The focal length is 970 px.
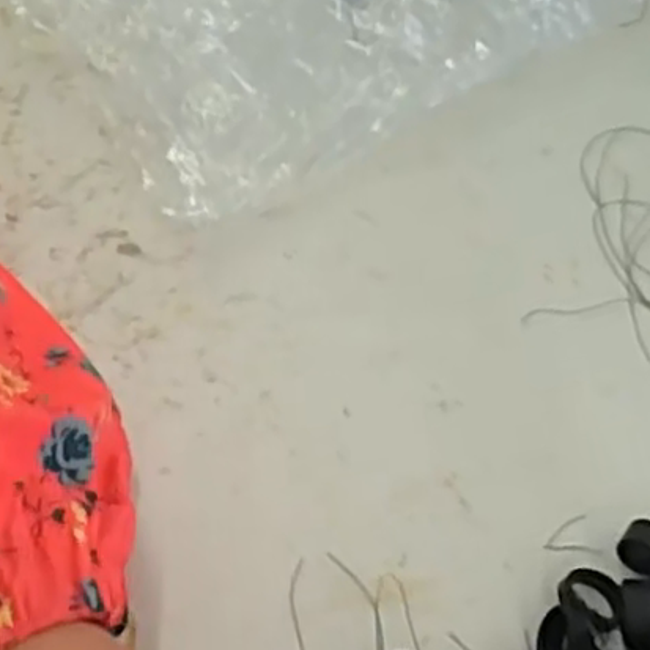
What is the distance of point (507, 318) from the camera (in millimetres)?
389

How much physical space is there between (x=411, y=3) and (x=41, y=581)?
1.006ft

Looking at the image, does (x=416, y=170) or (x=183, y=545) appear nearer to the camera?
(x=183, y=545)

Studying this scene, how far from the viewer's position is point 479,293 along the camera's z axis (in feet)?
1.291

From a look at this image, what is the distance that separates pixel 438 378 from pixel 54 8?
0.802 feet

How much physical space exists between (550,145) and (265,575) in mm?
225

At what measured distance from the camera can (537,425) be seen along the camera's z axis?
0.365 metres

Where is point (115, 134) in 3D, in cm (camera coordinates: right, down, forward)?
(-9.2, -8.4, 41.4)

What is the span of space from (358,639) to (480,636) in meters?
0.039

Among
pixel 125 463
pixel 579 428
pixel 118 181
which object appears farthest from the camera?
pixel 118 181

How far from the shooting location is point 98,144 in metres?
0.413

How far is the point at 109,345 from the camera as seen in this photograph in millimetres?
363

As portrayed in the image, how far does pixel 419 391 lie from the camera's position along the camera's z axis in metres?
0.370

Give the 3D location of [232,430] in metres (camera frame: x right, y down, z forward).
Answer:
(-0.034, 0.038, 0.354)

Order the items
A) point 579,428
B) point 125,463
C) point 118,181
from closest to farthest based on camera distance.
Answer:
point 125,463 < point 579,428 < point 118,181

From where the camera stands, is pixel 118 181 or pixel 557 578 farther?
pixel 118 181

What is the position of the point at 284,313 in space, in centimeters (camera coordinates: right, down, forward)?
(-1.6, -0.5, 38.3)

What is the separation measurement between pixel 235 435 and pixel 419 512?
7.0 cm

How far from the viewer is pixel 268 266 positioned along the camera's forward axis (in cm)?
39.1

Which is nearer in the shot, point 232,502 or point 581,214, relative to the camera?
point 232,502

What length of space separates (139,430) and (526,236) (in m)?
0.177

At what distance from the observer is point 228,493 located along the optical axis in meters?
0.341

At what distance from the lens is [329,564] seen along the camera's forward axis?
33.1cm
